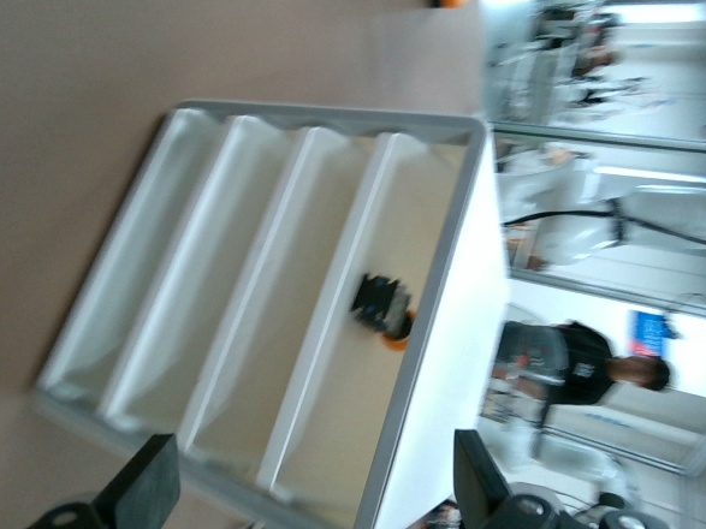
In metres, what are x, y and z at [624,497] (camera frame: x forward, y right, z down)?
(1.481, 0.866, 0.742)

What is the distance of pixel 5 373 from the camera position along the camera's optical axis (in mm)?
334

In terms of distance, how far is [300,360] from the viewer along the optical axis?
28.9 centimetres

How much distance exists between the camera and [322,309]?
0.978ft

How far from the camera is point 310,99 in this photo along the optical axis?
637 millimetres

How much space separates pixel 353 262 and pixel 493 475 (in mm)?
207

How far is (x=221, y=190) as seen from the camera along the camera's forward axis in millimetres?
379

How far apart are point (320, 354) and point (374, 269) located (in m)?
0.082

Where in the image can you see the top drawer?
(356, 369)

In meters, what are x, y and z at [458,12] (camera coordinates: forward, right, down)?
(1.183, 0.270, -0.642)

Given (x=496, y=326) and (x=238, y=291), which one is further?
(x=496, y=326)

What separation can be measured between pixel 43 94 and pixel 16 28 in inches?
1.63

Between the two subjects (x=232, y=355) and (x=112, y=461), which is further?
(x=112, y=461)

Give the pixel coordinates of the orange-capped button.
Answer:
(395, 343)

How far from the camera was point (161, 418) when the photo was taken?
0.337 m

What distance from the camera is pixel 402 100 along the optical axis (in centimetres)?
95.3

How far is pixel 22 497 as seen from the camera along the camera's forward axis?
14.39 inches

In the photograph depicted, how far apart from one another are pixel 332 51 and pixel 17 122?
45.4 centimetres

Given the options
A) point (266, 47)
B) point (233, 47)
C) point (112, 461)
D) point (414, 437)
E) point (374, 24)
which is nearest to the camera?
point (414, 437)
